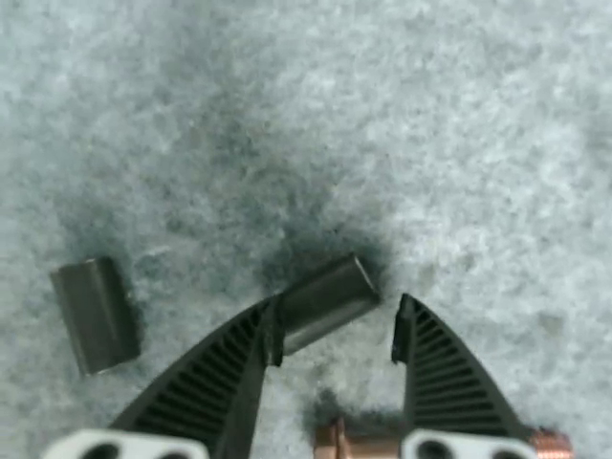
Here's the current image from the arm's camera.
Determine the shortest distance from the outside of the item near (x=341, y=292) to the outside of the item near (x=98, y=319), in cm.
4.7 centimetres

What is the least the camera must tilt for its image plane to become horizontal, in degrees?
7 degrees

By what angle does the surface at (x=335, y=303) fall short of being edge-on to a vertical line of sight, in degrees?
88 degrees

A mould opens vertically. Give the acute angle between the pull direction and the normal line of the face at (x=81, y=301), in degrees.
9 degrees

